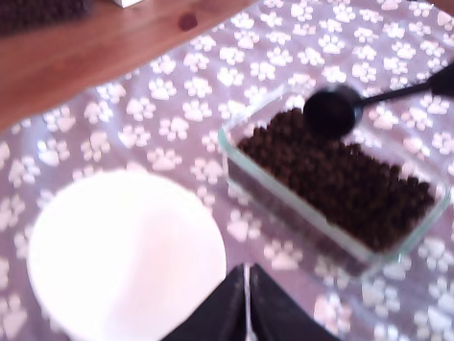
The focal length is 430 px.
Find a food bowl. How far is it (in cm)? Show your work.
Location: (126, 257)
Edge pixels: (50, 317), (193, 195)
Apparent size = √((193 - 50)² + (317 - 195)²) = 188 px
Physical size ≈ 13.1 cm
Depth = focal length · physical size / apparent size = 430 · 13.1 / 188 = 30.0 cm
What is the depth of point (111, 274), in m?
0.311
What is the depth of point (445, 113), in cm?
51.1
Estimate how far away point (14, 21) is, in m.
0.528
